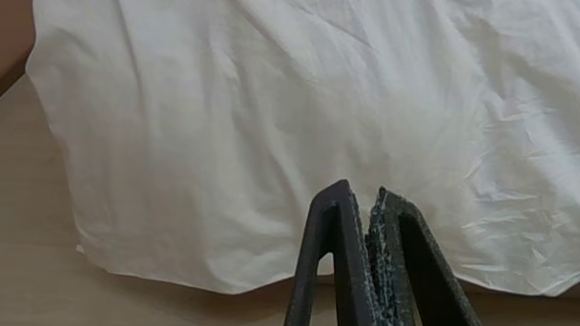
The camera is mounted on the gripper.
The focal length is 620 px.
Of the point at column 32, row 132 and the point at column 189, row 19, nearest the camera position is the point at column 189, row 19.
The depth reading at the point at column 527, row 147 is 71 cm.
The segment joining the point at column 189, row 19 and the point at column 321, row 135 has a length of 21 cm.
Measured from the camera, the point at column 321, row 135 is 74 cm away.
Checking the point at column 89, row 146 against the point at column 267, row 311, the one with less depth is the point at column 89, row 146.
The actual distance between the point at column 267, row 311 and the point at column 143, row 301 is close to 21 cm.
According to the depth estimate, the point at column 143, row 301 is 103 cm from the camera.
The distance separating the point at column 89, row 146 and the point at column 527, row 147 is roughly 56 cm.
